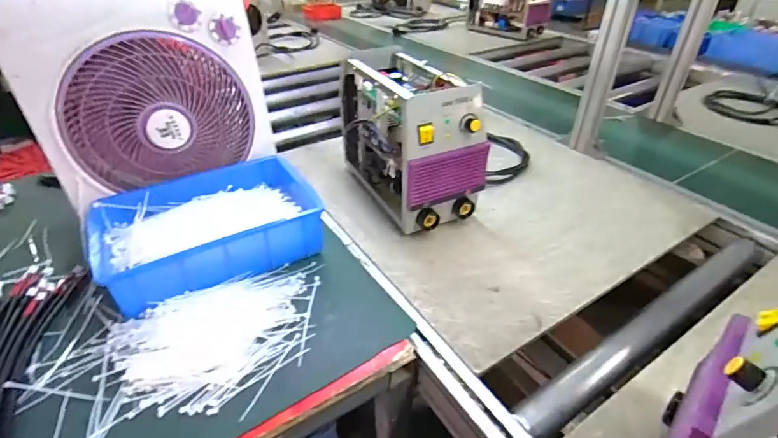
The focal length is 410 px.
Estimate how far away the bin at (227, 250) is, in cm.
62.6
